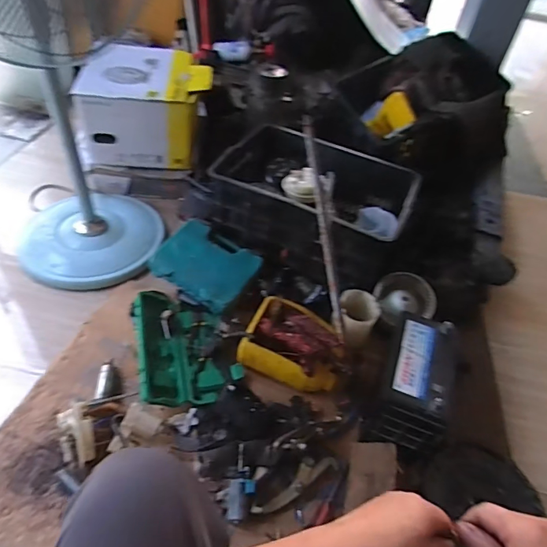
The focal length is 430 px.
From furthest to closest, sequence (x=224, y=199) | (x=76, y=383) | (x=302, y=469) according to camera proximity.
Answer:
(x=224, y=199)
(x=76, y=383)
(x=302, y=469)

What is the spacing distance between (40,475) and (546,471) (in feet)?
4.108

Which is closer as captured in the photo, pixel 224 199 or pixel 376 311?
pixel 376 311

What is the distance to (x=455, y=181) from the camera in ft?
4.759

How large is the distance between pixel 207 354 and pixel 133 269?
0.338 meters

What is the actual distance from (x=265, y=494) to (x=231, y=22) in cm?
159.5

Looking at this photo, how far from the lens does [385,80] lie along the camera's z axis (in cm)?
150.6

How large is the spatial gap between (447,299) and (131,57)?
1204mm

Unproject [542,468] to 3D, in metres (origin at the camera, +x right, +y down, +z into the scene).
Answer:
(0.737, 0.533, 1.180)

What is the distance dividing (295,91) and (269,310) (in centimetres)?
114.8

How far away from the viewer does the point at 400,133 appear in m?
1.329

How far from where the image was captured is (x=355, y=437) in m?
0.930

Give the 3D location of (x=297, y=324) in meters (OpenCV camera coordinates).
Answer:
(0.056, 0.118, 0.998)

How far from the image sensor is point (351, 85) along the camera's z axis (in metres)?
1.534

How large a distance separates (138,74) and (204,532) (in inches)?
50.03

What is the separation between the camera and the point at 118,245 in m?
1.243

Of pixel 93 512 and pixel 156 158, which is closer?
pixel 93 512

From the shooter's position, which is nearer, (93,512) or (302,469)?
(93,512)

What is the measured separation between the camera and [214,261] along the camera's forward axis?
3.635 feet

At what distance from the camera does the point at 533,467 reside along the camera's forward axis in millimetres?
1197

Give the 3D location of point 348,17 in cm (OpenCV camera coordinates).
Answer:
(31.5, -107.6, 181.3)

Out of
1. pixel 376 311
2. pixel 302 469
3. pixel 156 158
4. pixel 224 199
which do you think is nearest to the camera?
pixel 302 469

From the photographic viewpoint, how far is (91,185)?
1370 millimetres
